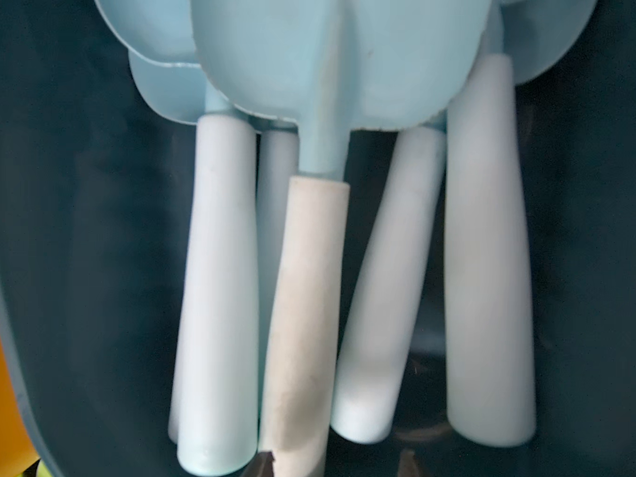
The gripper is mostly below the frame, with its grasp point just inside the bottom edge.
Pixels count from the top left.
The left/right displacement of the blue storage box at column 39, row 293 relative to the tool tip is 9 cm left.
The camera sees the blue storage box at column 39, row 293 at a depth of 10 cm.
